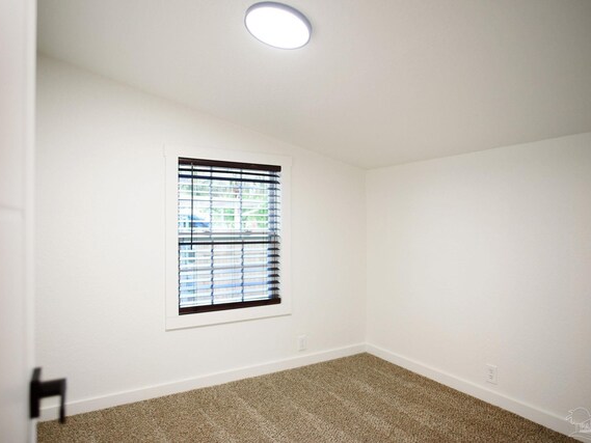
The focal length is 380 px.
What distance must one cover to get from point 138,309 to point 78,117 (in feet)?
4.64

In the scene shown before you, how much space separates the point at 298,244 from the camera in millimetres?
3481

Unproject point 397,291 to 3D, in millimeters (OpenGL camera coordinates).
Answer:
(960, -657, -3566)

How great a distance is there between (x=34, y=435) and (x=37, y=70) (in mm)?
2586

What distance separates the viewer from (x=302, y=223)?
11.5 feet

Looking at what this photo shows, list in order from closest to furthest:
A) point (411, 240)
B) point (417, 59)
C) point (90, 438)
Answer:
point (417, 59), point (90, 438), point (411, 240)

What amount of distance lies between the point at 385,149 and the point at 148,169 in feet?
6.27

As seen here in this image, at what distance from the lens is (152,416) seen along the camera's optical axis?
99.1 inches

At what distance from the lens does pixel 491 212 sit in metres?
2.77

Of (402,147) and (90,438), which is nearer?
(90,438)

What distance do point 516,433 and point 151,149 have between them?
3.10 metres

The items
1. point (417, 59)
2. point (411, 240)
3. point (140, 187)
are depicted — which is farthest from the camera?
point (411, 240)

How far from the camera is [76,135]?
2564 mm

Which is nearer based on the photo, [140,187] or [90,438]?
[90,438]

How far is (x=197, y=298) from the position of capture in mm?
3024

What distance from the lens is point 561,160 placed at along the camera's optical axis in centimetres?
239

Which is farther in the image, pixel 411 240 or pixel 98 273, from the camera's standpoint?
pixel 411 240

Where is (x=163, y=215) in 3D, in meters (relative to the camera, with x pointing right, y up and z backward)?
(-1.00, 0.05, -2.84)

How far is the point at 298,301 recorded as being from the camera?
3487mm

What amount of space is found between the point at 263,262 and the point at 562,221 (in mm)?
2219

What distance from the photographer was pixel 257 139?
3272 millimetres

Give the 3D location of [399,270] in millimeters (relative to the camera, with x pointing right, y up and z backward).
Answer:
(974, -458, -3547)

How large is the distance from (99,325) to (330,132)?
7.31 feet
